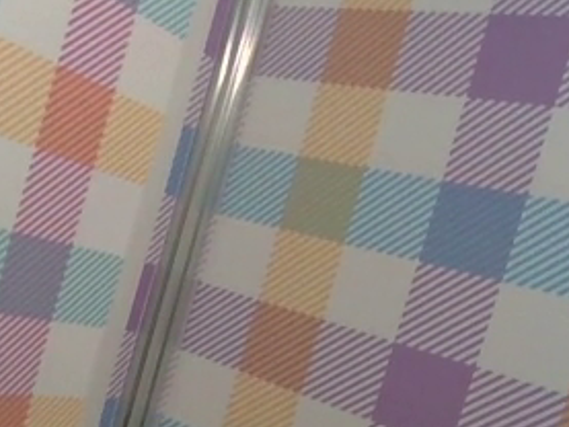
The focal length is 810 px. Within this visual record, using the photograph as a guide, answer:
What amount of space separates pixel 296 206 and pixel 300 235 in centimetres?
3.5

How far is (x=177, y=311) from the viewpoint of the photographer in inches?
39.52

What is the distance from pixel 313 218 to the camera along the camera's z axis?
95.3cm

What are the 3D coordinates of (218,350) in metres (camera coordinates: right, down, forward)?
(-0.080, 0.167, 0.979)

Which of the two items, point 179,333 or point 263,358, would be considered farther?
point 179,333

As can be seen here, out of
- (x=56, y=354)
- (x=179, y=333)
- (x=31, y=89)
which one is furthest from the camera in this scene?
(x=179, y=333)

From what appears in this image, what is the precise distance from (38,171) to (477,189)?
0.45 m

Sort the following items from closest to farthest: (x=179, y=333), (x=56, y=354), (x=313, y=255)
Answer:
(x=56, y=354) → (x=313, y=255) → (x=179, y=333)

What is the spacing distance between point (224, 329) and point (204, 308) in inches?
1.58

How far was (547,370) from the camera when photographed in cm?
79.9

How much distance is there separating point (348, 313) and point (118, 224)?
0.28 metres

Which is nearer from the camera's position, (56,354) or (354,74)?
(56,354)

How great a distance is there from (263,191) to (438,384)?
30.8 centimetres

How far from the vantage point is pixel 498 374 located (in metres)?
0.82

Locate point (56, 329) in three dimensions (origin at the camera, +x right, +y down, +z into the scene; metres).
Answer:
(-0.257, 0.130, 0.881)

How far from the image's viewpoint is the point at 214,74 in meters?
1.02

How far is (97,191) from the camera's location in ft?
2.95

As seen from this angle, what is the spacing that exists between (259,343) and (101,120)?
0.32m

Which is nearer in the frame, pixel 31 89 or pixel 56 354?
pixel 31 89

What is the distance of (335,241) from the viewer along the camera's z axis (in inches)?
36.79

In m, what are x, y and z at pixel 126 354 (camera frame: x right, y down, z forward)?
(-0.198, 0.176, 0.989)

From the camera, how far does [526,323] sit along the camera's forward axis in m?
0.82

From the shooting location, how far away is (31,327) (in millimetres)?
848
